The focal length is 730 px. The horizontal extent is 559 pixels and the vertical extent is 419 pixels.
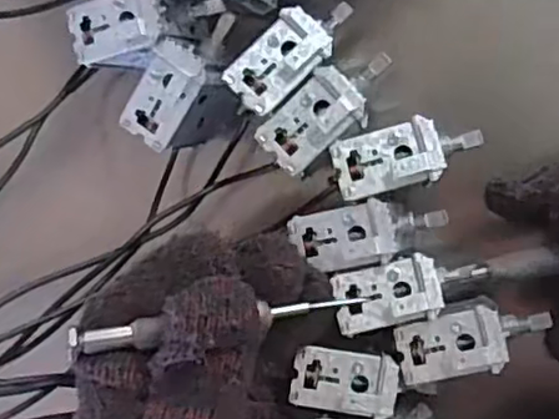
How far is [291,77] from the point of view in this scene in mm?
260

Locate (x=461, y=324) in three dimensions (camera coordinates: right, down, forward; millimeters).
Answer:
(65, 41, 259)

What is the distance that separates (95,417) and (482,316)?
0.438 feet

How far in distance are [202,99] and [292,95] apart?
0.124 ft

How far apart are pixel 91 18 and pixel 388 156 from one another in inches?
4.82

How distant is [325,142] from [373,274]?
0.051 meters

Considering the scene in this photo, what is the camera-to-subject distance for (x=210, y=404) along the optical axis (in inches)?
9.12

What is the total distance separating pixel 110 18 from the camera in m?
0.272

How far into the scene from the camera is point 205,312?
22.4 centimetres

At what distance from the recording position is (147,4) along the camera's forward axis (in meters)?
0.262

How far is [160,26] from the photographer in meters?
0.264

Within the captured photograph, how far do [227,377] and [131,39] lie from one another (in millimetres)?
125

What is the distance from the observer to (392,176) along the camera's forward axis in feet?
0.829

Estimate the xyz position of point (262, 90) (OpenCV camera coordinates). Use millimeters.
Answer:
(-6, -43, 261)

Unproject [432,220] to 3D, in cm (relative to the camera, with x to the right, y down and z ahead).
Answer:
(5.7, 0.4, 26.9)

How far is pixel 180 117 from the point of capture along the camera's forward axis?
10.68 inches

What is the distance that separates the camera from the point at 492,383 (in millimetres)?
350

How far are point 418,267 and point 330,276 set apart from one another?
0.032 meters
